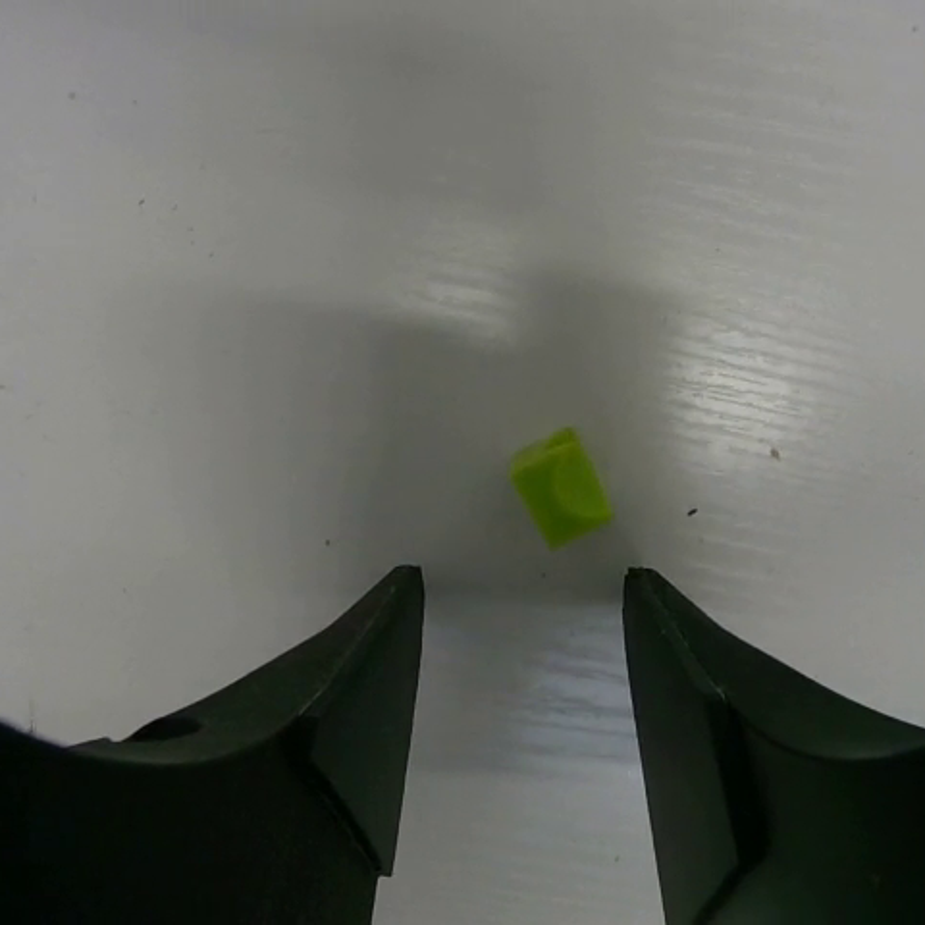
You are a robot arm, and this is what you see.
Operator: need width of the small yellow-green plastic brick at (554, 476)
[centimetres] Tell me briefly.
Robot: Close to 1.4 cm.
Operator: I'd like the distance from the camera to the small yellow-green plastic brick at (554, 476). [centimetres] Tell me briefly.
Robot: That's 13.6 cm.
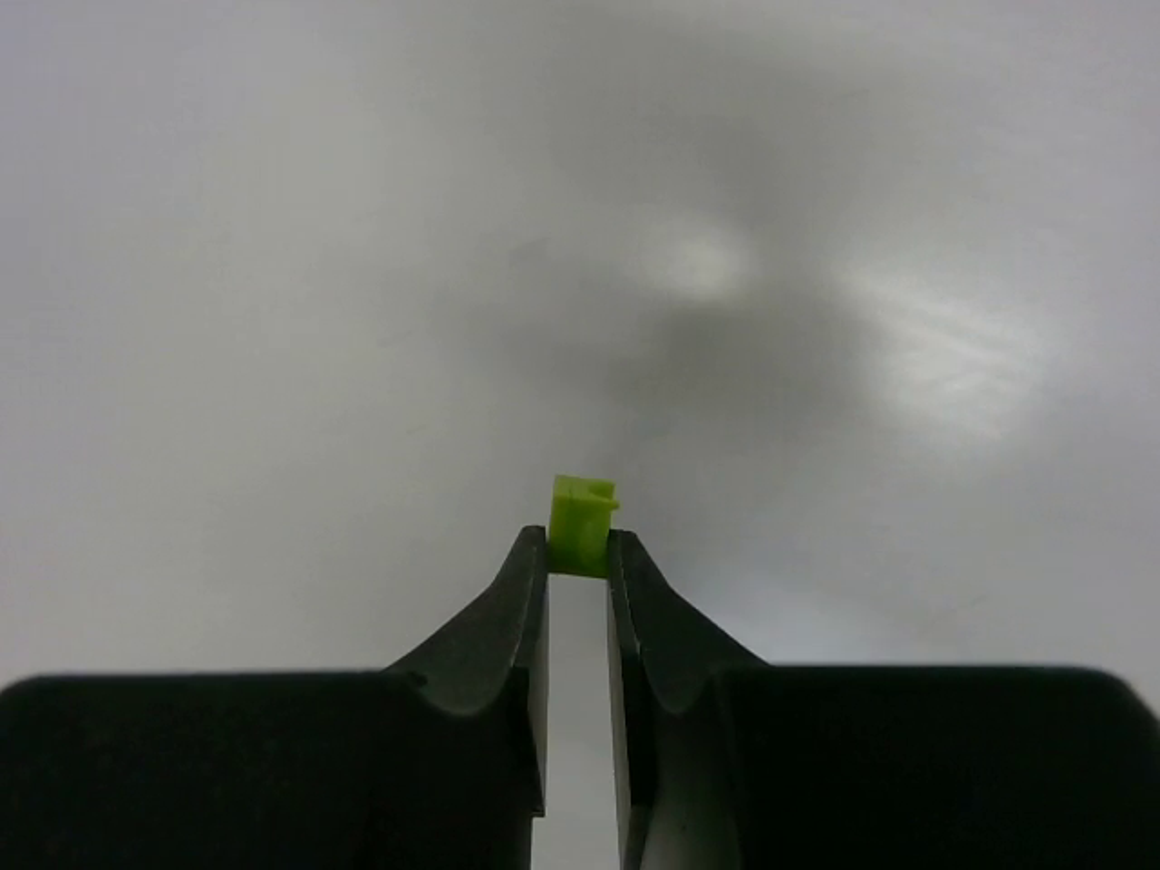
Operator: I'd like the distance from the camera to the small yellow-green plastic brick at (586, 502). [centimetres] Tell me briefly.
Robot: That's 13.7 cm.
